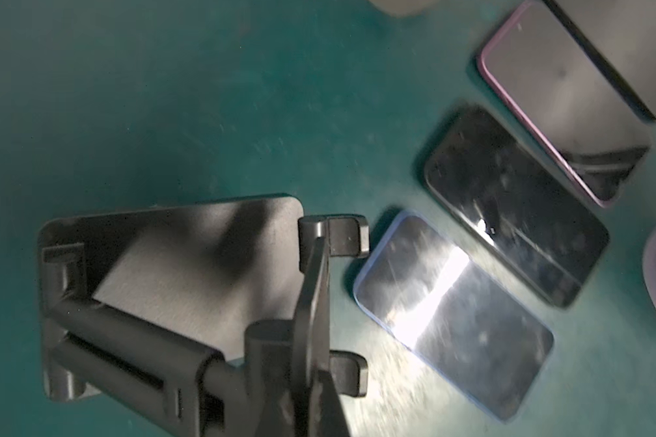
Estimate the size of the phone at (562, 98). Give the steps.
Physical size ≈ 14.8 cm
Endpoints: (501, 26), (628, 176)
Apparent size = √((628 - 501)² + (176 - 26)²) = 197 px
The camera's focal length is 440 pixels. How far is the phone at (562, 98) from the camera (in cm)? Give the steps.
Depth = focal length · physical size / apparent size = 440 · 14.8 / 197 = 33.1 cm
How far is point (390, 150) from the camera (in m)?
0.31
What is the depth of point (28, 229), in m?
0.26
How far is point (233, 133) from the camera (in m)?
0.29
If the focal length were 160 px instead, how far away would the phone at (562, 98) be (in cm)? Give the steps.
Depth = focal length · physical size / apparent size = 160 · 14.8 / 197 = 12.0 cm
